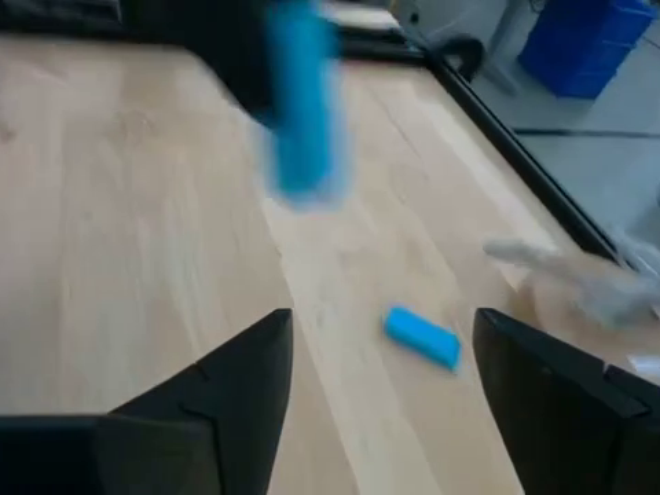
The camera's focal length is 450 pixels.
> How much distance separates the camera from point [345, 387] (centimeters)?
27.7 centimeters.
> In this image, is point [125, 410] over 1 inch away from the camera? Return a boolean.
True
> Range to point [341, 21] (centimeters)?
61.9 centimeters.
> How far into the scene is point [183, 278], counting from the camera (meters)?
0.301 meters.
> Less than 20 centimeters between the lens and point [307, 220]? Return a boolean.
False
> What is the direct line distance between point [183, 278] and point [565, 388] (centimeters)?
26.9 centimeters.
